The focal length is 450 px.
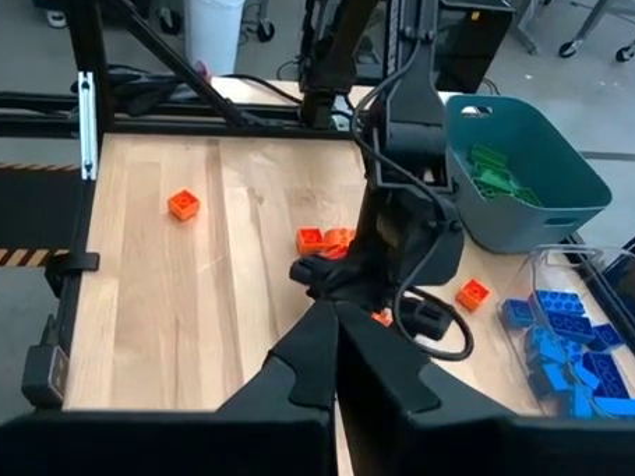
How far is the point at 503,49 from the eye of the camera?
3.289 meters

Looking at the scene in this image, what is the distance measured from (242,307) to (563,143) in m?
0.576

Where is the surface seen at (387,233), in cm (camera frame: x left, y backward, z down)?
(-6.3, -42.0, -0.4)

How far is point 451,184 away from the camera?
44.0 centimetres

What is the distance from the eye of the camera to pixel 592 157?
2567 millimetres

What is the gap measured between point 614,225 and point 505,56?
157.7cm

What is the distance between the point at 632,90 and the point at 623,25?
4.028ft

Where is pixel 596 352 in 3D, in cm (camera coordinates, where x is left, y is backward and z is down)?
(-35.2, -58.7, 14.5)

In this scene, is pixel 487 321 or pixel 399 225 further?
pixel 487 321

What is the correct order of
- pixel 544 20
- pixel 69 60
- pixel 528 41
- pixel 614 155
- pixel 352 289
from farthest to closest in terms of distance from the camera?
pixel 544 20 → pixel 528 41 → pixel 614 155 → pixel 69 60 → pixel 352 289

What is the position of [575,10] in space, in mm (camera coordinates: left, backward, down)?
(-2125, -3821, -1880)

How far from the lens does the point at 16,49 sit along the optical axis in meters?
2.156

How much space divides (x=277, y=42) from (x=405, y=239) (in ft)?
8.536

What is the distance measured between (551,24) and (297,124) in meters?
3.761

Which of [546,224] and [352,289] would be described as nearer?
[352,289]

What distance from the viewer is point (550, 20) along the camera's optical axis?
12.173 feet

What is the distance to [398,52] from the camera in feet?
1.398

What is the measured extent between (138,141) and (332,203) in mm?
325

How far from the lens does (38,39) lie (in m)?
2.247

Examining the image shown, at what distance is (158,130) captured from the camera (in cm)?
72.6

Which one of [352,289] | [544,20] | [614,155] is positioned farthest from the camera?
[544,20]

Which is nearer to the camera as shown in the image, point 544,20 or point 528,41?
point 528,41

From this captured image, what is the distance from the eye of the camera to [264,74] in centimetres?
244.1
